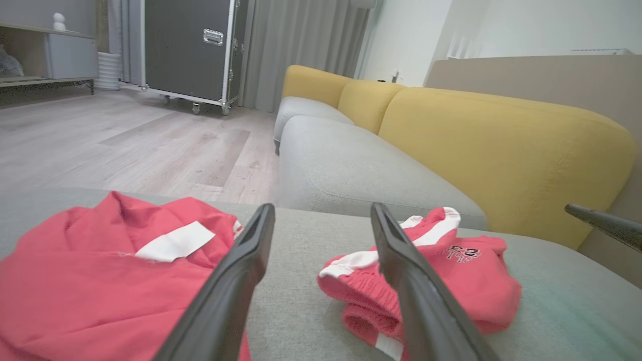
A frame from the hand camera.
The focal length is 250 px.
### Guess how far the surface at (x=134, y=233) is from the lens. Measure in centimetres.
It's roughly 20.1 centimetres from the lens.

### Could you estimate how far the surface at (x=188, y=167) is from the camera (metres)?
I'd estimate 1.251 metres.

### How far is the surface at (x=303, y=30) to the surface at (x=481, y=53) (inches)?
Roughly 88.5 inches in a straight line.

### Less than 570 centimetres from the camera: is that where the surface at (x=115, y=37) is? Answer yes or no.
Yes

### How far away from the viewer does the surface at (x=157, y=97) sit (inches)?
Looks like 102.3 inches.

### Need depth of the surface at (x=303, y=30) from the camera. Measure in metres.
It's 3.040 metres away.

